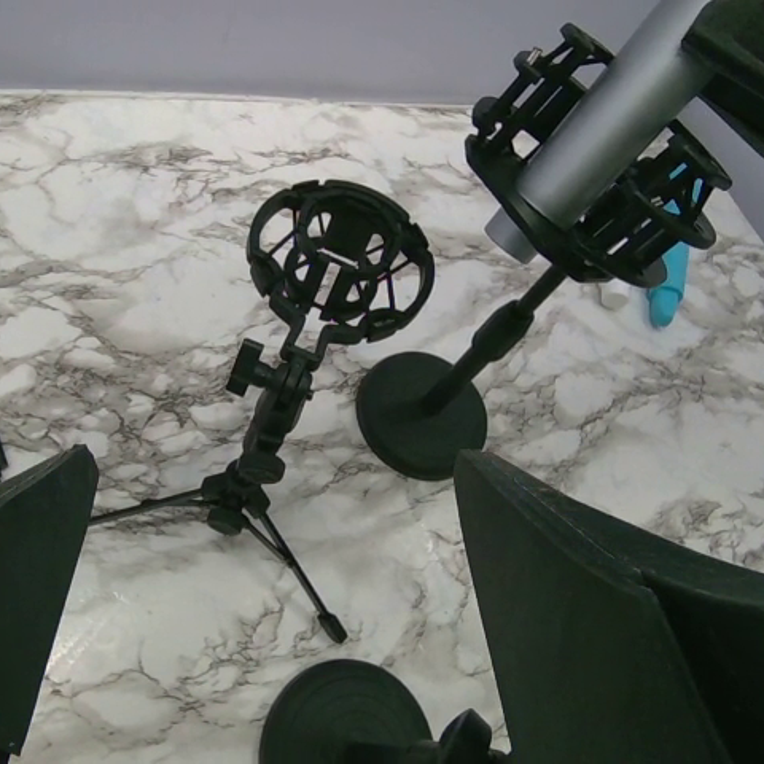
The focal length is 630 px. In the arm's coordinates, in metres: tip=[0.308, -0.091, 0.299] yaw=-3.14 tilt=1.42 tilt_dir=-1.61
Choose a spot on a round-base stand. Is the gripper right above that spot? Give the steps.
Round-base stand: at (338, 704)
Going straight down, the gripper lands at: (172, 644)
Gap right in the image ≈ 0.102 m
Gap up in the image ≈ -0.032 m
Image right, in the arm's axes = (cos(yaw), sin(yaw)) = (cos(-3.14), sin(-3.14)) = (-1.000, -0.002)
Image up, in the arm's axes = (-sin(yaw), cos(yaw)) = (0.002, -1.000)
Move = gap right * image right + gap up * image up = 0.102 * (-1.000, -0.002) + (-0.032) * (0.002, -1.000) = (-0.102, 0.032) m
New position = tip + move = (0.308, -0.091) + (-0.102, 0.032) = (0.206, -0.059) m
Distance to move = sqrt((-0.102)^2 + 0.032^2) = 0.107 m
Lined up (within 0.02 m)? 0.107 >= 0.02, so no
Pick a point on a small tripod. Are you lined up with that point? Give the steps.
Small tripod: at (349, 229)
Going straight down, the gripper lands at: (172, 644)
Gap right in the image ≈ 0.054 m
Gap up in the image ≈ 0.177 m
Image right, in the arm's axes = (cos(yaw), sin(yaw)) = (cos(-3.14), sin(-3.14)) = (-1.000, -0.002)
Image up, in the arm's axes = (-sin(yaw), cos(yaw)) = (0.002, -1.000)
Move = gap right * image right + gap up * image up = 0.054 * (-1.000, -0.002) + 0.177 * (0.002, -1.000) = (-0.054, -0.177) m
New position = tip + move = (0.308, -0.091) + (-0.054, -0.177) = (0.254, -0.268) m
Distance to move = sqrt((-0.054)^2 + (-0.177)^2) = 0.185 m
Lined up (within 0.02 m)? 0.185 >= 0.02, so no
